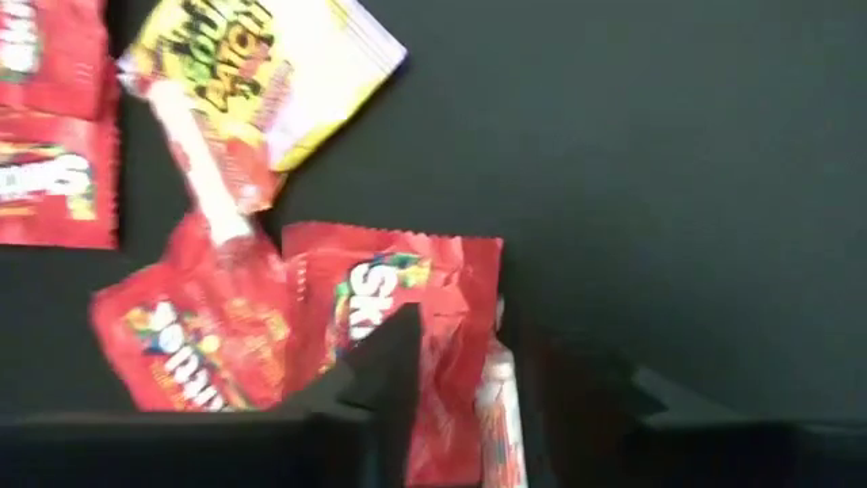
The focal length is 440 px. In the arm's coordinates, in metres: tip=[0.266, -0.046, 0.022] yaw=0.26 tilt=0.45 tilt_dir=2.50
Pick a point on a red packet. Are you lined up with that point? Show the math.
Red packet: at (449, 315)
Going straight down, the gripper lands at: (486, 316)
Offset right in the image: about -0.009 m
Offset up in the image: about -0.001 m
Image right, in the arm's axes = (cos(yaw), sin(yaw)) = (cos(0.26), sin(0.26)) = (0.966, 0.257)
Image up, in the arm's axes = (-sin(yaw), cos(yaw)) = (-0.257, 0.966)
Move = offset right * image right + offset up * image up = -0.009 * (0.966, 0.257) + (-0.001) * (-0.257, 0.966) = (-0.008, -0.003) m
New position = tip + move = (0.266, -0.046) + (-0.008, -0.003) = (0.258, -0.049) m
Distance to move = sqrt((-0.008)^2 + (-0.003)^2) = 0.009 m
Lined up (within 0.02 m)? 0.009 < 0.02, so yes
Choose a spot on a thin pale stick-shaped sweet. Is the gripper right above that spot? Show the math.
Thin pale stick-shaped sweet: at (500, 405)
Going straight down, the gripper lands at: (486, 316)
Offset right in the image: about 0.003 m
Offset up in the image: about -0.026 m
Image right, in the arm's axes = (cos(yaw), sin(yaw)) = (cos(0.26), sin(0.26)) = (0.966, 0.257)
Image up, in the arm's axes = (-sin(yaw), cos(yaw)) = (-0.257, 0.966)
Move = offset right * image right + offset up * image up = 0.003 * (0.966, 0.257) + (-0.026) * (-0.257, 0.966) = (0.010, -0.024) m
New position = tip + move = (0.266, -0.046) + (0.010, -0.024) = (0.276, -0.070) m
Distance to move = sqrt(0.010^2 + (-0.024)^2) = 0.026 m
Lined up (within 0.02 m)? 0.026 >= 0.02, so no
